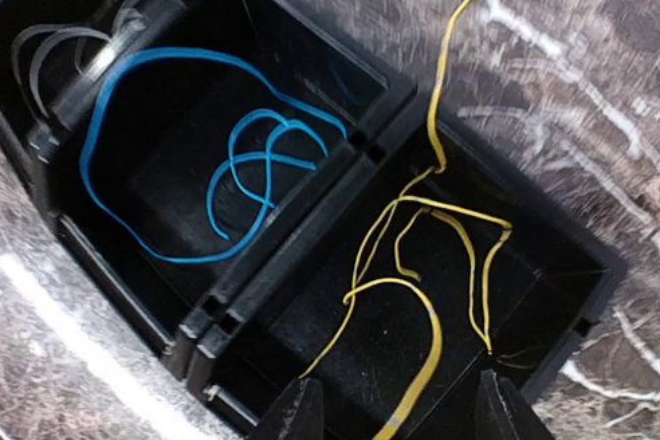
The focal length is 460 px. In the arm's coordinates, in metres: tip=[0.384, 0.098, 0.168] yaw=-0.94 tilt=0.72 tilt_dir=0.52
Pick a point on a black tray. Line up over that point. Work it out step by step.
Black tray: pixel (549, 325)
Spot straight below the gripper: (374, 336)
Offset right in the image ≈ 0.076 m
Offset up in the image ≈ 0.007 m
Image right, in the arm's axes = (cos(yaw), sin(yaw)) = (cos(-0.94), sin(-0.94)) = (0.590, -0.808)
Image up, in the arm's axes = (-sin(yaw), cos(yaw)) = (0.808, 0.590)
Move = offset right × image right + offset up × image up = 0.076 × (0.590, -0.808) + 0.007 × (0.808, 0.590) = (0.050, -0.057) m
Target = tip + move = (0.384, 0.098) + (0.050, -0.057) = (0.434, 0.041) m
Length of the move = √(0.050² + (-0.057)²) = 0.076 m
Already lined up (within 0.02 m)? 0.076 ≥ 0.02, so no
